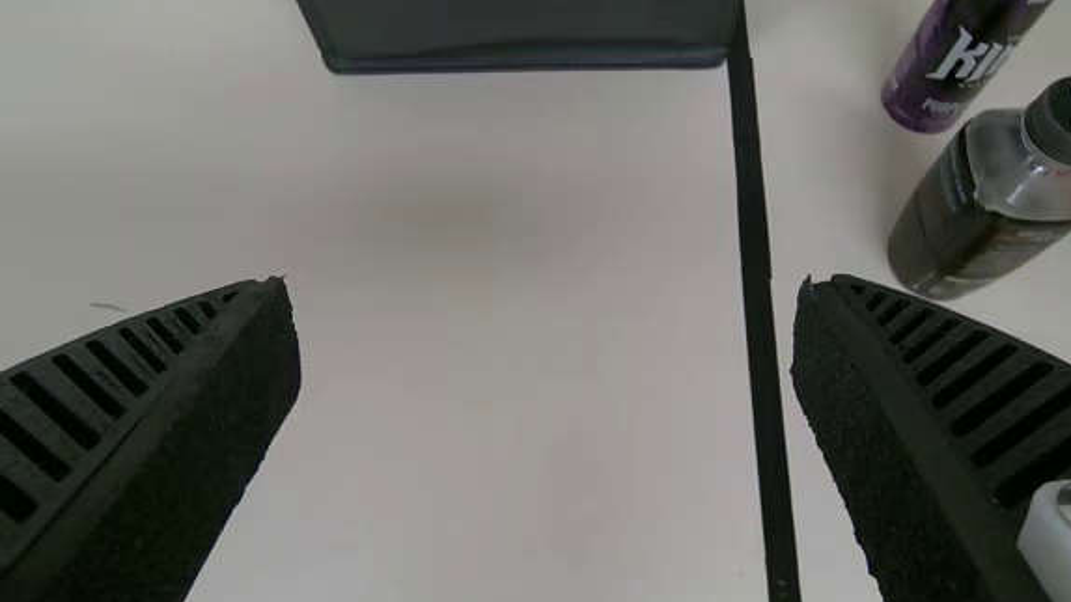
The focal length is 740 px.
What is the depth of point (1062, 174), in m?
0.345
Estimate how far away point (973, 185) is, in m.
0.371
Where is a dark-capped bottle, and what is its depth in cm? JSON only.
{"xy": [1014, 181], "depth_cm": 35.5}
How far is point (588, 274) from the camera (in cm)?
46.9
